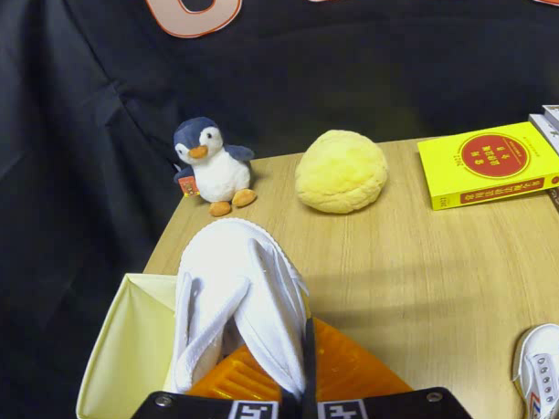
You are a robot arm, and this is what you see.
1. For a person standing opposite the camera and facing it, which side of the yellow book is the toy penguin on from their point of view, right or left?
Right
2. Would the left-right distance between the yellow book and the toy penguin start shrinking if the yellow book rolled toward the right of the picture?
No
